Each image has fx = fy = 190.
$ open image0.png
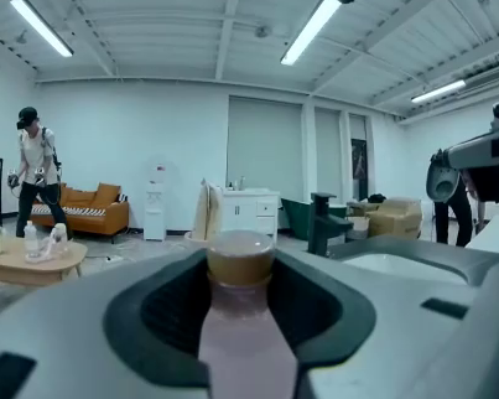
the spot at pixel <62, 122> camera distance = 216 centimetres
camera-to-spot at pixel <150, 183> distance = 249 centimetres
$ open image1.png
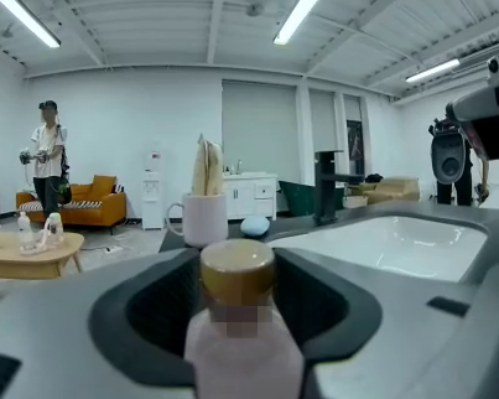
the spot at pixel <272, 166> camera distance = 335 centimetres
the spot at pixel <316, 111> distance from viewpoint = 345 centimetres
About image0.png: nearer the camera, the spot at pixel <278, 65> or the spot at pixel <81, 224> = the spot at pixel <81, 224>
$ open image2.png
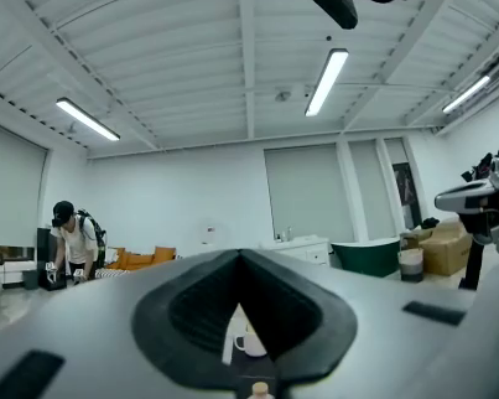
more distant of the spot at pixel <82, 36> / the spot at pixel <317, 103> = the spot at pixel <317, 103>
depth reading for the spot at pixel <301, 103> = 256 centimetres
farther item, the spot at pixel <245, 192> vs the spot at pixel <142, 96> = the spot at pixel <245, 192>
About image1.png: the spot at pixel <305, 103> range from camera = 321 centimetres
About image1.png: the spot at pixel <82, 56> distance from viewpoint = 179 centimetres
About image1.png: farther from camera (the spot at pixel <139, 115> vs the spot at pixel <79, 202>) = the spot at pixel <139, 115>
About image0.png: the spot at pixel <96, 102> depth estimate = 231 centimetres
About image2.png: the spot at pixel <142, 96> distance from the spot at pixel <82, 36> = 109 centimetres
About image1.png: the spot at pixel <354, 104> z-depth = 369 centimetres
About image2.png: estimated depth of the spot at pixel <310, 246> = 275 centimetres
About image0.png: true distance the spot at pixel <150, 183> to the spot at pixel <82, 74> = 238 centimetres
